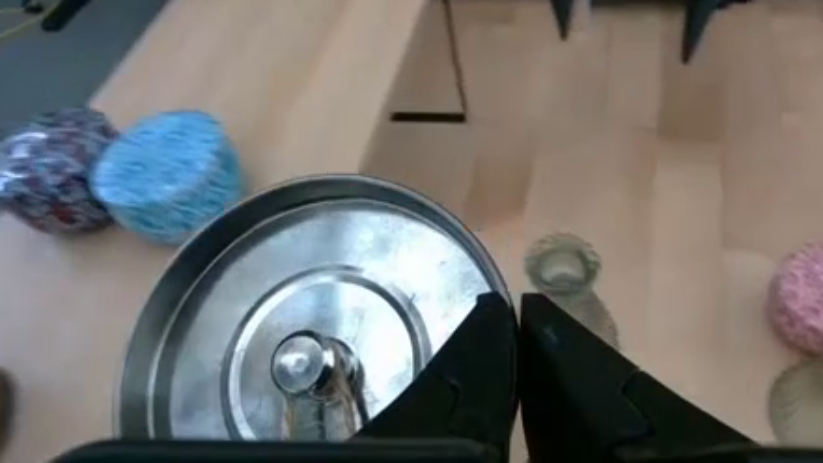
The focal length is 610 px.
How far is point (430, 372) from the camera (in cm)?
7.4
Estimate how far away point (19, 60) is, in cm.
232.2
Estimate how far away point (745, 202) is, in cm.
43.7
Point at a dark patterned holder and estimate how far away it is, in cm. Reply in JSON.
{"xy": [47, 154], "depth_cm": 29.4}
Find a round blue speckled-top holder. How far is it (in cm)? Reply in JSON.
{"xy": [168, 182], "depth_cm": 27.1}
